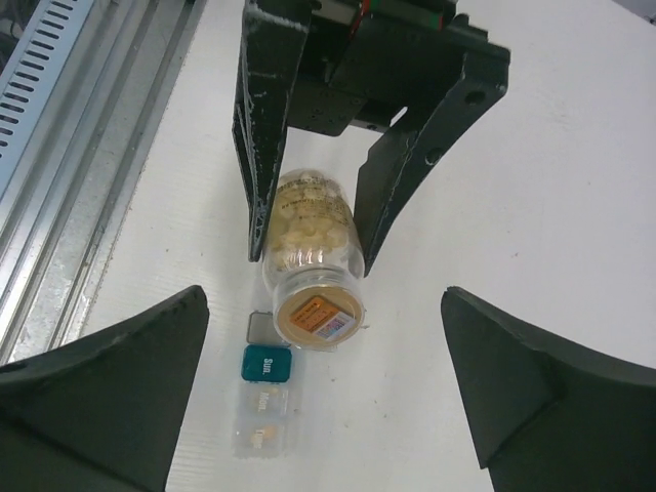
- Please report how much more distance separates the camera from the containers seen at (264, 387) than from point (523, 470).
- 23.6 cm.
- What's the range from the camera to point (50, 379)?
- 6.7 cm.
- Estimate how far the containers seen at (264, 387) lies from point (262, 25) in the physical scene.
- 27.3 cm.
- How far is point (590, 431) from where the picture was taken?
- 6.7 cm.
